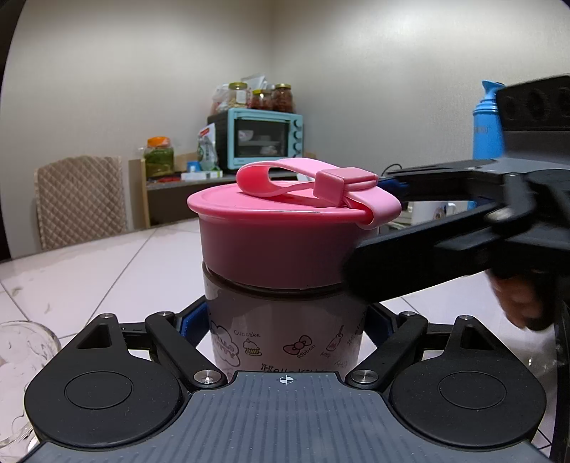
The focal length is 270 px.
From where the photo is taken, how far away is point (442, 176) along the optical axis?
143 millimetres

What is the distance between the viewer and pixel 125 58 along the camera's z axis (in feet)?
3.00

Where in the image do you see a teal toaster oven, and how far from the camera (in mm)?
(264,139), 1277 mm

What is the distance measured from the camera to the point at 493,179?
10.5cm

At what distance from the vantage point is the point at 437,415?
4.4 cm

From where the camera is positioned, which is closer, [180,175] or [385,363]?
[385,363]

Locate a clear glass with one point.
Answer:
[25, 349]

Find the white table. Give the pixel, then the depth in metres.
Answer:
[107, 271], 0.333 metres

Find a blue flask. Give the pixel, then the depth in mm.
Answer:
(486, 125), 374 mm

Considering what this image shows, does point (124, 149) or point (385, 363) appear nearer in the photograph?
point (385, 363)

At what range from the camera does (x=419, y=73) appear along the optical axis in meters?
0.84

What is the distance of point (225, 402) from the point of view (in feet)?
0.17

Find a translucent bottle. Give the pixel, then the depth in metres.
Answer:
(285, 331), 0.088 metres

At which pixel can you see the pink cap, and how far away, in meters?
(281,253), 0.081 meters

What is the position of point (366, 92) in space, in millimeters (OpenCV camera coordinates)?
(357, -651, 1053)

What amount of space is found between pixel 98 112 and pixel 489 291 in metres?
1.48

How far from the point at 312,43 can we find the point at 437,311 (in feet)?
4.83

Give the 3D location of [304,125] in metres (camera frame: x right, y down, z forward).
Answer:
(0.092, -0.600, 1.368)

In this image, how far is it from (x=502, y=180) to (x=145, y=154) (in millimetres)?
1256

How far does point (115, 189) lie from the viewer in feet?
3.19

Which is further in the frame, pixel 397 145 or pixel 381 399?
pixel 397 145

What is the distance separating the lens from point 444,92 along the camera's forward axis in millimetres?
792

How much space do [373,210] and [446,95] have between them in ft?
3.48
